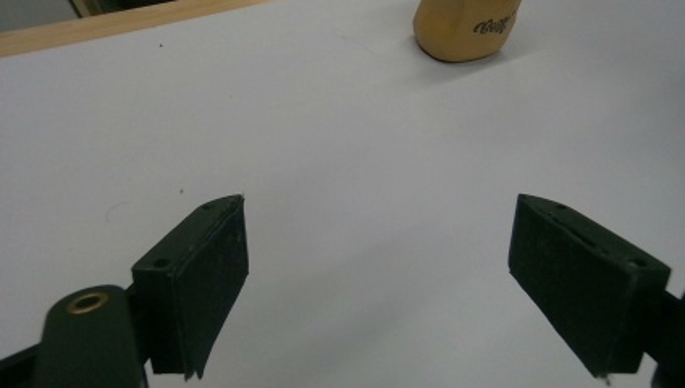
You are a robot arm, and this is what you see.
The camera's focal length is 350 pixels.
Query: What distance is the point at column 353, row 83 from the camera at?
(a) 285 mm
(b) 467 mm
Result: (a)
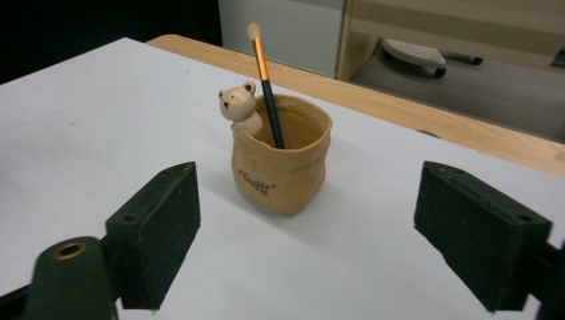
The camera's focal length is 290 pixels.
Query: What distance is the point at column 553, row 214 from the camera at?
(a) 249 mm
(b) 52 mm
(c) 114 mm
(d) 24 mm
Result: (a)
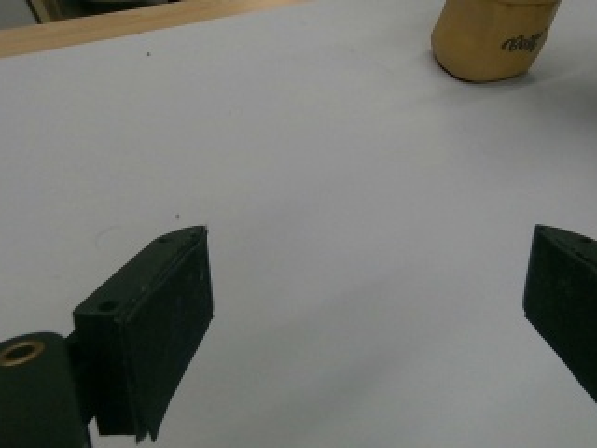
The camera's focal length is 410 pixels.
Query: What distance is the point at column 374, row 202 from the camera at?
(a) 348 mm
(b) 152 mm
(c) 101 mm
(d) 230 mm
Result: (d)
